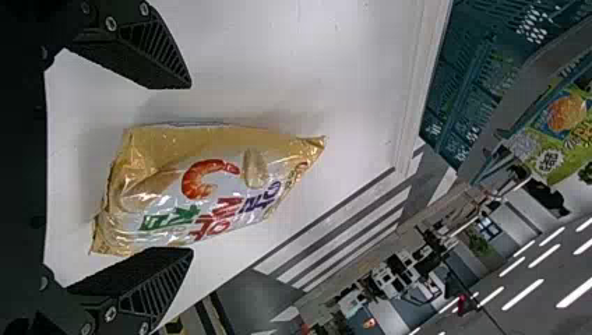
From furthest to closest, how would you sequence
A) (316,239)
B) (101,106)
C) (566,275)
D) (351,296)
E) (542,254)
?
1. (542,254)
2. (351,296)
3. (566,275)
4. (316,239)
5. (101,106)

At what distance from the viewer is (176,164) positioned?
253 mm

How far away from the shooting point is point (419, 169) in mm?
3865

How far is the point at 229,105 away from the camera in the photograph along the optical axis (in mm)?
309

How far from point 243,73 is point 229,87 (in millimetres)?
19

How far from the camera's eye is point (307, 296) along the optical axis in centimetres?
636.4

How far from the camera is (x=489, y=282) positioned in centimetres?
1108.0

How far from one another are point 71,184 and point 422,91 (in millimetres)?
443

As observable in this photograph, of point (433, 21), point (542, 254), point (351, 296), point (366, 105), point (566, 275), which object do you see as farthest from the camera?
point (542, 254)

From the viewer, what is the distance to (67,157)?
250 mm

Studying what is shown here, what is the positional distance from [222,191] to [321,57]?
178 mm

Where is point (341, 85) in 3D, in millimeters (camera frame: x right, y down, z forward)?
(52, -103, 388)

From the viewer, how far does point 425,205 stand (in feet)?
19.953

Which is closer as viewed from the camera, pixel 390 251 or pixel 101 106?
pixel 101 106

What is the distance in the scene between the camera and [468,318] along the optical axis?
8516 mm

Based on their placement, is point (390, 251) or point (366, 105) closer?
point (366, 105)

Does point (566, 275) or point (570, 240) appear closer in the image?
point (566, 275)

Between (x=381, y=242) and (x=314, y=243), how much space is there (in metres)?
3.209

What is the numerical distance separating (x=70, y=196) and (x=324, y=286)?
22.145ft

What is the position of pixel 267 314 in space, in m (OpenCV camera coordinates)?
(-0.616, 2.747, 5.577)

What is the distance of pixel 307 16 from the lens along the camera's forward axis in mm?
280

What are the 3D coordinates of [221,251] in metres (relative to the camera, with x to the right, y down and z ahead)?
(-0.146, 0.158, 0.556)

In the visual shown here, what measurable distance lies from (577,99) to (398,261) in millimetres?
9150
